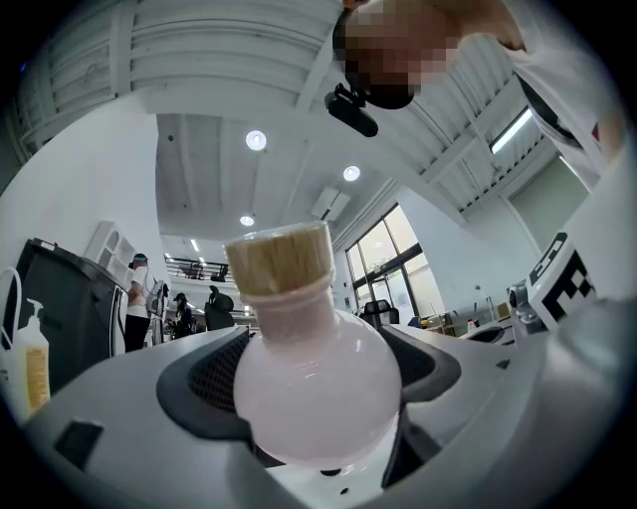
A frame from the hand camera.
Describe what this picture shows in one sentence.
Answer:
A fisheye view from a gripper shows a round, pale pink bottle with a cork stopper between its black fingers, in a bright white room with a high ceiling and people nearby.
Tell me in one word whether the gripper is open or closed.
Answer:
Open
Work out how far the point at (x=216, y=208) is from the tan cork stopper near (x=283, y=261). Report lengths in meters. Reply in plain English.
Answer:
Measured in 3D, the distance from the point at (x=216, y=208) to the tan cork stopper near (x=283, y=261) is 7.42 metres.
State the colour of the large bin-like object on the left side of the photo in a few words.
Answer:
Black or dark grey
